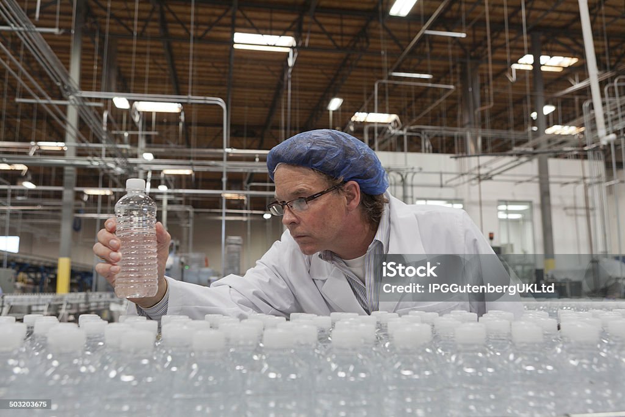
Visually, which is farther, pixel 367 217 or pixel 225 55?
pixel 225 55

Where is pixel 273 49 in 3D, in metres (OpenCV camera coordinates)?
(-0.62, -2.51, 7.65)

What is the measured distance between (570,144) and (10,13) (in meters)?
8.01

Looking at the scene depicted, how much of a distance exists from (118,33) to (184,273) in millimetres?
4304

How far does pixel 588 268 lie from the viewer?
5055 millimetres

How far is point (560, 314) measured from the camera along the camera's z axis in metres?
0.99

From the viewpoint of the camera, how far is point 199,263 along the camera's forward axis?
1152 cm

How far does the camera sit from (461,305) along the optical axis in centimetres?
144

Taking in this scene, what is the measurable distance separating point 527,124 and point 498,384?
1327 centimetres

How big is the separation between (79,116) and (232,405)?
31.3 ft

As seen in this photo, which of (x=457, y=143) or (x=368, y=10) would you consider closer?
(x=368, y=10)

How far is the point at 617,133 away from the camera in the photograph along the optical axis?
22.6ft

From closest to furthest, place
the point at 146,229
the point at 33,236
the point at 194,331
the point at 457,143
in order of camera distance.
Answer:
the point at 194,331
the point at 146,229
the point at 457,143
the point at 33,236

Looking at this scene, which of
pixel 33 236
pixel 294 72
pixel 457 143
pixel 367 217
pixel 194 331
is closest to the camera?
pixel 194 331

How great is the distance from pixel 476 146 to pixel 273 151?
8.27 meters

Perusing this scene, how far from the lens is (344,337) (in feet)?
2.23

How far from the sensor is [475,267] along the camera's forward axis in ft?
5.16

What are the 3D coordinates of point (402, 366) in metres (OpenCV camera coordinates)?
(0.12, 0.22, 0.67)

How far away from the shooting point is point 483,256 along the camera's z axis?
1.58m

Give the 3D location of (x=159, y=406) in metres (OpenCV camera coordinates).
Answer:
(-0.18, 0.24, 0.58)

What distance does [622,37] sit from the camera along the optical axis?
29.4 feet

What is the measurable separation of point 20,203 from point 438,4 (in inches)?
438
